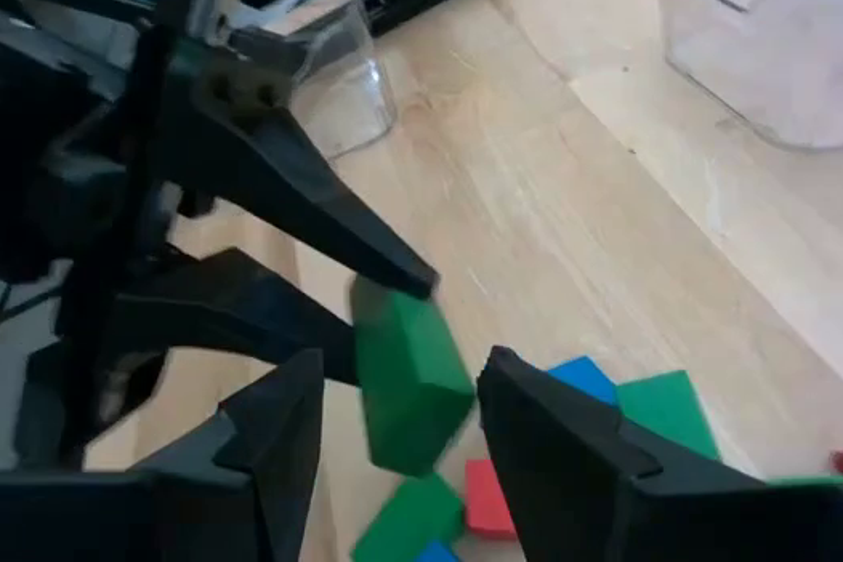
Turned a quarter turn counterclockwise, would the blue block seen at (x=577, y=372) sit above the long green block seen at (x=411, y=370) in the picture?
Yes.
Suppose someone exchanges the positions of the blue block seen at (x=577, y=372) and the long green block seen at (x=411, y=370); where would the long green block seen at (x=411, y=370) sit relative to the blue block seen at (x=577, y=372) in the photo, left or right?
Right.
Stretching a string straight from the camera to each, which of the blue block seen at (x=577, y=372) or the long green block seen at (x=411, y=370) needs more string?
The blue block.
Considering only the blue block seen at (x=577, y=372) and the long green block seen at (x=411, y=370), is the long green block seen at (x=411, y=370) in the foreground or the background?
The foreground.
